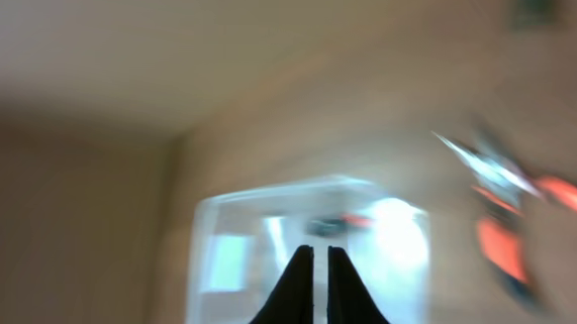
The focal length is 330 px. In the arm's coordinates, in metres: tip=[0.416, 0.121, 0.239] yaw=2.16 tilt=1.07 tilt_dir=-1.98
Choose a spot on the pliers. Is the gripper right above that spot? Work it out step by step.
Pliers: at (506, 183)
Going straight down, the gripper lands at: (545, 273)
Gap right in the picture ~ -0.014 m
Gap up in the picture ~ 0.078 m
Picture right, in the arm's axes = (cos(yaw), sin(yaw)) = (cos(2.16), sin(2.16)) = (-0.556, 0.831)
Picture up, in the arm's axes = (-sin(yaw), cos(yaw)) = (-0.831, -0.556)
Move = gap right * picture right + gap up * picture up = -0.014 * (-0.556, 0.831) + 0.078 * (-0.831, -0.556) = (-0.057, -0.055) m
Goal = tip + move = (0.416, 0.121) + (-0.057, -0.055) = (0.359, 0.066) m
Distance to move = sqrt((-0.057)**2 + (-0.055)**2) = 0.079 m
Lined up (within 0.02 m)? 0.079 >= 0.02, so no
